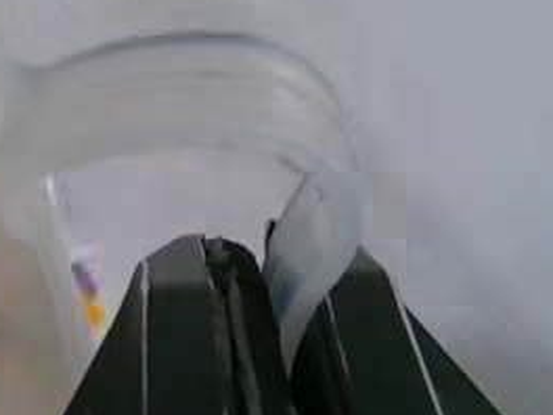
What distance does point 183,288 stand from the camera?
0.071 metres

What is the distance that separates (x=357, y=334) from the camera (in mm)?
67

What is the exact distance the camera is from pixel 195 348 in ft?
0.215

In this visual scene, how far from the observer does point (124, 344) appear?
6.6 centimetres

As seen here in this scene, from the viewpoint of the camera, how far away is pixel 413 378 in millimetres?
66
